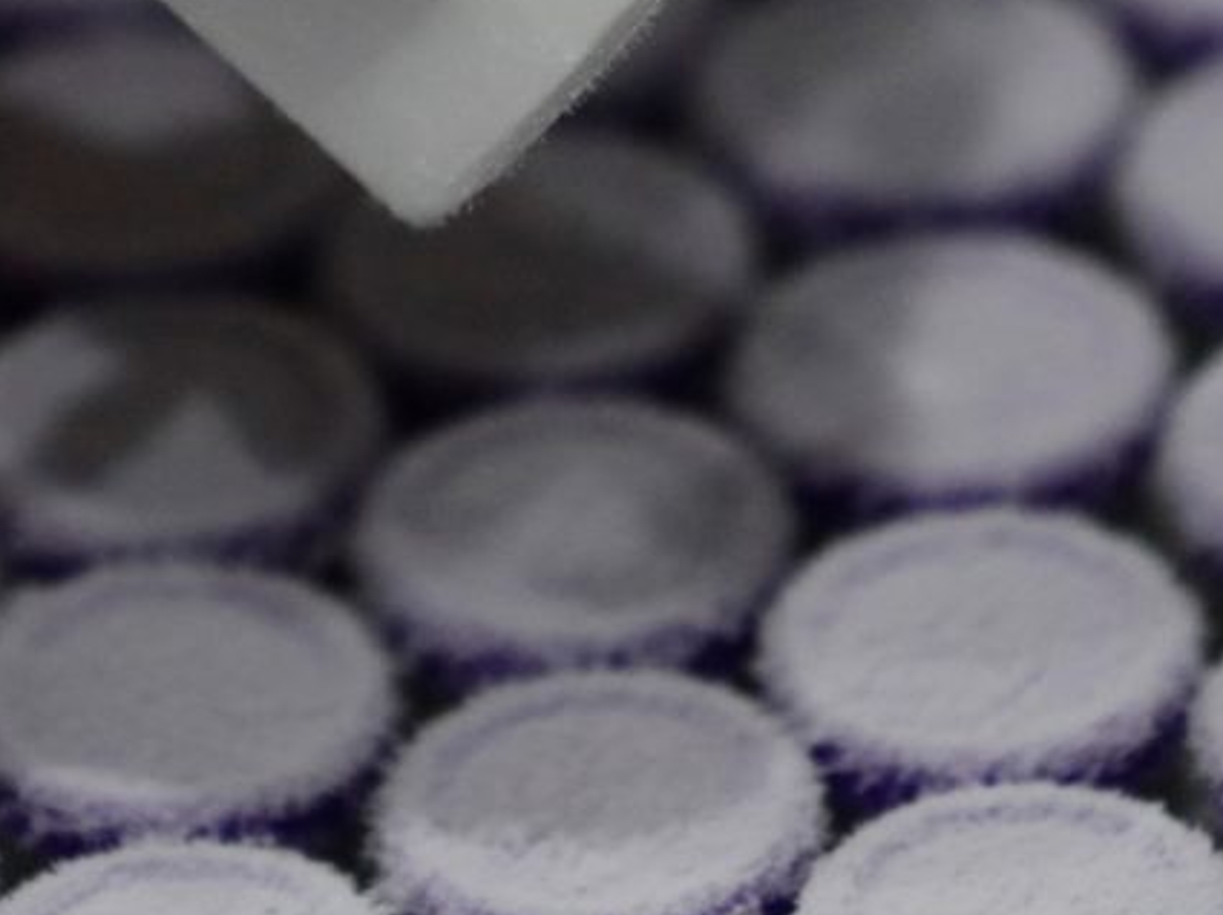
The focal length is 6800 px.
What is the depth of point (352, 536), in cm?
24.6
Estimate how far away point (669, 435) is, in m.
0.248
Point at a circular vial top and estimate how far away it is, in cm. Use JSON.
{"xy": [174, 706], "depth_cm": 23.8}
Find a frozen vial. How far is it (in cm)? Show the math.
Position in the image: (571, 542)
Endpoints: (352, 553), (789, 525)
Size in the image = √((789 − 352)² + (553 − 525)²) = 438 px
Real size ≈ 1.6 cm
Distance from the camera = focal length × real size ÷ size in the image = 6800 × 1.6 ÷ 438 = 24.8 cm
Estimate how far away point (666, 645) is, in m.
0.240
